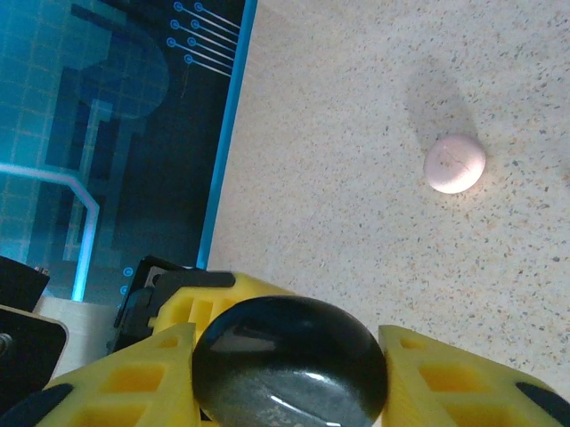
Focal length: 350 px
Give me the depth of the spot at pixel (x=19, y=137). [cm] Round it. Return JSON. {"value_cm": 58}
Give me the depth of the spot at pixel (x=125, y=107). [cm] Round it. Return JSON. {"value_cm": 66}
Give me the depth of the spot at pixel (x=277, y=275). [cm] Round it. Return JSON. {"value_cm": 48}
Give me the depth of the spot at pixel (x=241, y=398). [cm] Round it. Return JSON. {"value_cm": 8}
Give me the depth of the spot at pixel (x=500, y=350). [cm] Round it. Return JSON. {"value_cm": 24}
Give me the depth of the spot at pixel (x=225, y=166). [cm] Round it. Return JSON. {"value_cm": 72}
